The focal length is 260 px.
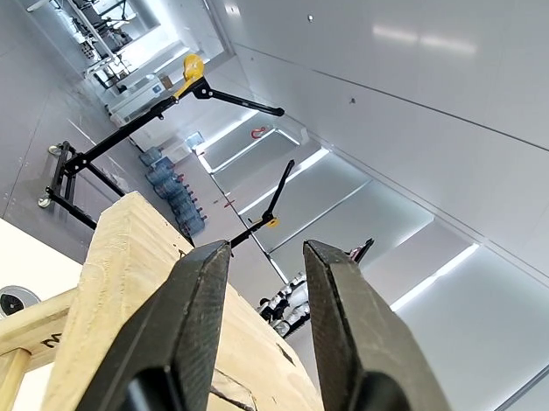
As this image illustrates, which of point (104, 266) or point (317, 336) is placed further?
point (104, 266)

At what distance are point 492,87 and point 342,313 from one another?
2.15 meters

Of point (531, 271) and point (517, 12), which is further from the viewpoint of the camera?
point (531, 271)

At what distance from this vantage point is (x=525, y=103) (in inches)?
59.82

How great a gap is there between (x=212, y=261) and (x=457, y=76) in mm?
2242

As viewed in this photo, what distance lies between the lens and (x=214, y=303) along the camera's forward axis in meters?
0.08

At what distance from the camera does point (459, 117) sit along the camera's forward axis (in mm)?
1927

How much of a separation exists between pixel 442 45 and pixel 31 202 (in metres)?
2.66

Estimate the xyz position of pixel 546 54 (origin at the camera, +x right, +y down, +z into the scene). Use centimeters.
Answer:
(132.9, -73.6, 132.7)

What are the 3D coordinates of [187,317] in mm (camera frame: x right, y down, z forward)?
(-20, 26, 59)

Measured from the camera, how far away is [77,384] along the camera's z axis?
0.06 metres

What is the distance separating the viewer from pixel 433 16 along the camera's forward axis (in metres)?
1.71

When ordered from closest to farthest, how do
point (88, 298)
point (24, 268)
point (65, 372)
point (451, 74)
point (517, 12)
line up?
point (65, 372)
point (88, 298)
point (24, 268)
point (517, 12)
point (451, 74)

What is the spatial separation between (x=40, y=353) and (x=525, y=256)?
2.81m

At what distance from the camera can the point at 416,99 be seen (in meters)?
2.14

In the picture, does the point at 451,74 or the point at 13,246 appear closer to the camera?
the point at 13,246

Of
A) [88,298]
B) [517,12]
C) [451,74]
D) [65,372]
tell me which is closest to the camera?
[65,372]

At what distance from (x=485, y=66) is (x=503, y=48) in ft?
0.44

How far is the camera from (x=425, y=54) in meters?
1.89

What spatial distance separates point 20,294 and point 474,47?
2.20 metres

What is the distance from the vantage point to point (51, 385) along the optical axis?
58 millimetres

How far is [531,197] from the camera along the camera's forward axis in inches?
69.06

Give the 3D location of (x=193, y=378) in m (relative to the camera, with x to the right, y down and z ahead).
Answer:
(-0.019, 0.040, 0.059)
